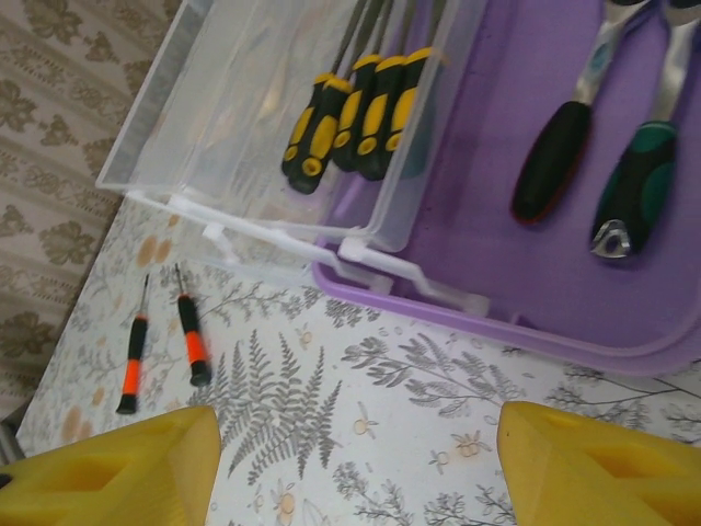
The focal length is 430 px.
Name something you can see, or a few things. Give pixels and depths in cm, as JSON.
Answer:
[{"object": "box", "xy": [493, 252], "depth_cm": 22.5}]

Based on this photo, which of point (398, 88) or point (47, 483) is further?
point (398, 88)

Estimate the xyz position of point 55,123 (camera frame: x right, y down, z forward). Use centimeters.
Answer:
(-42.1, -19.7, 59.6)

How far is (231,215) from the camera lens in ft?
0.666

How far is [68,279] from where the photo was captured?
2.076ft

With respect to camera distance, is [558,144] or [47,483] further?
[558,144]

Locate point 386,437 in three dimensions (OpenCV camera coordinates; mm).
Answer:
(17, 93, 227)

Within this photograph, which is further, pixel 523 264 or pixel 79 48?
pixel 79 48

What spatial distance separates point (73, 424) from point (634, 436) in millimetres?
534

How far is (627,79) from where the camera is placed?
0.211m

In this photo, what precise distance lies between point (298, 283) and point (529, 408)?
23.9 cm

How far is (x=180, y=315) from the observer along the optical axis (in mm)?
377

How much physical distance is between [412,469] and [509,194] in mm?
152

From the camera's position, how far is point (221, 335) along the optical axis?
1.138ft

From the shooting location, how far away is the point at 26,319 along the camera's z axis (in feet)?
1.970

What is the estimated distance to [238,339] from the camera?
333 millimetres

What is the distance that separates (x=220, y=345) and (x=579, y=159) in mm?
282

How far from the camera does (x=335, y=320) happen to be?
27.8cm
